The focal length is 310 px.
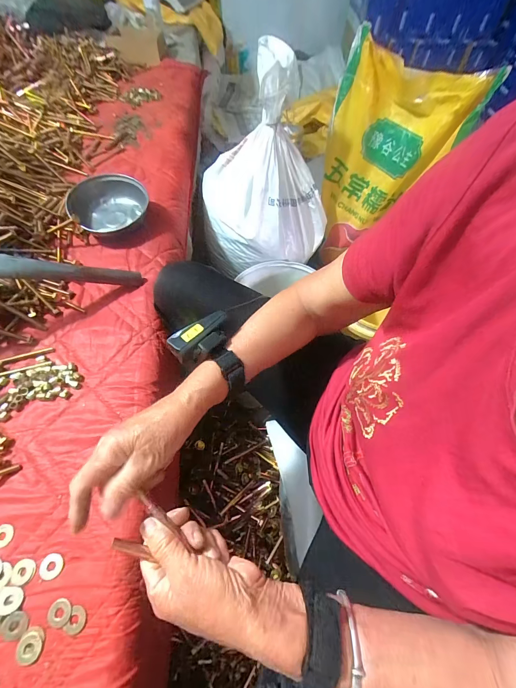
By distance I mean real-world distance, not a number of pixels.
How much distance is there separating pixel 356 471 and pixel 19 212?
26.96 inches

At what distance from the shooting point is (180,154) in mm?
774

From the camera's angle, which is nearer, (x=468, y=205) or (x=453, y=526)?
(x=468, y=205)

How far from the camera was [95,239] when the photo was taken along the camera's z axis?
566 mm

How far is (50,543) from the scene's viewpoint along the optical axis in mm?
325

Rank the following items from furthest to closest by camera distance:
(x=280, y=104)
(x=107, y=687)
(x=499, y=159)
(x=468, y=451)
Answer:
(x=280, y=104), (x=107, y=687), (x=468, y=451), (x=499, y=159)

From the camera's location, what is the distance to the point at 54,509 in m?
0.341

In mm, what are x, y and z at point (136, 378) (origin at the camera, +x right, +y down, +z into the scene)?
(-168, 48, 425)

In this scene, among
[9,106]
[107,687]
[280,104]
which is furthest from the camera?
[9,106]

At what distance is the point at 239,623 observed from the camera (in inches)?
8.84

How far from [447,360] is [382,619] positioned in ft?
0.734

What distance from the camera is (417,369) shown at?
24.4cm

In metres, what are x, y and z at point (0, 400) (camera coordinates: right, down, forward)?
(-0.333, 0.073, 0.398)

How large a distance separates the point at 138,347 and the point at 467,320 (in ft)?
1.321

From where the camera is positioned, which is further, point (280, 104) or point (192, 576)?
point (280, 104)

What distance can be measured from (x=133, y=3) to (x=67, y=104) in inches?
45.43

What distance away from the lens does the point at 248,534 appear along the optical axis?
1.789ft

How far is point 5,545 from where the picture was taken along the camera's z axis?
323mm

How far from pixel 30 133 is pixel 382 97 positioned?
0.786 metres

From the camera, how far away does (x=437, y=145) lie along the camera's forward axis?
63.0cm

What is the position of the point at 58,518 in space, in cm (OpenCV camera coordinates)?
(-21.8, 19.1, 33.6)

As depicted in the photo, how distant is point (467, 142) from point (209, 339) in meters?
0.265

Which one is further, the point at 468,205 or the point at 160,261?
the point at 160,261
